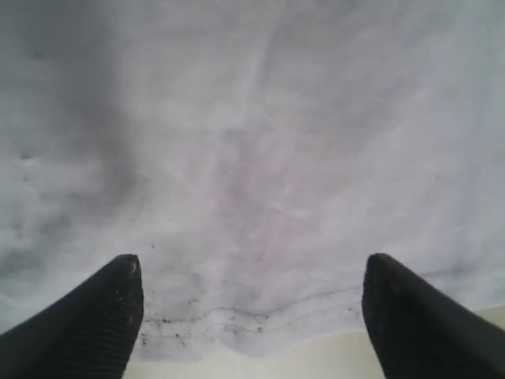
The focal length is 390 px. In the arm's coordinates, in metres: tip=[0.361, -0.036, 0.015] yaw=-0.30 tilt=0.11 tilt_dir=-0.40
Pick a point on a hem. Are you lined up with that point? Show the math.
Hem: pixel (237, 320)
Going straight down, the gripper lands at: (244, 228)
Error right in the picture: about -0.002 m
Error up in the picture: about -0.041 m
Picture right, in the arm's axes = (cos(yaw), sin(yaw)) = (cos(-0.30), sin(-0.30)) = (0.955, -0.296)
Picture up, in the arm's axes = (-sin(yaw), cos(yaw)) = (0.296, 0.955)
Move = error right * picture right + error up * picture up = -0.002 * (0.955, -0.296) + (-0.041) * (0.296, 0.955) = (-0.014, -0.039) m
New position = tip + move = (0.361, -0.036) + (-0.014, -0.039) = (0.347, -0.075) m
Length of the move = sqrt((-0.014)^2 + (-0.039)^2) = 0.041 m
Lined up (within 0.02 m)? 0.041 >= 0.02, so no
